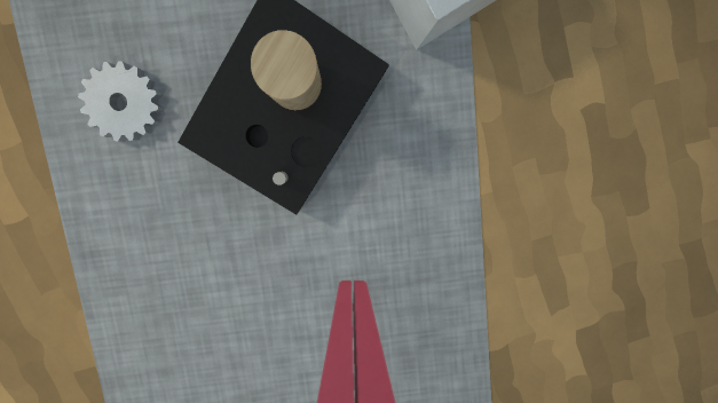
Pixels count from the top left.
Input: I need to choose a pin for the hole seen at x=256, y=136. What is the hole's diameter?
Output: 1.6 centimetres
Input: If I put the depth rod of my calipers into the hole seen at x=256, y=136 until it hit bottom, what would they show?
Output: 1.3 centimetres
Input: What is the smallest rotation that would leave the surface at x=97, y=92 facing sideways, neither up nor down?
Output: 90°
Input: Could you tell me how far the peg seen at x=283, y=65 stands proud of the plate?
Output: 5.3 centimetres
